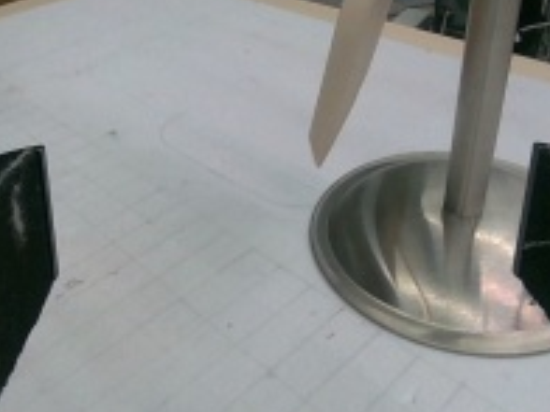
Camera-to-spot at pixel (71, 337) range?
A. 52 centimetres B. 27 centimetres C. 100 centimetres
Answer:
B. 27 centimetres
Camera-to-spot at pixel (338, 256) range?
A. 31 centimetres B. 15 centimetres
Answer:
A. 31 centimetres
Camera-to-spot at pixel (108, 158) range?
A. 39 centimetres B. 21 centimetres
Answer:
A. 39 centimetres
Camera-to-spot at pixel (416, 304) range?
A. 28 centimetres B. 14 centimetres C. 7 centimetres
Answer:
A. 28 centimetres
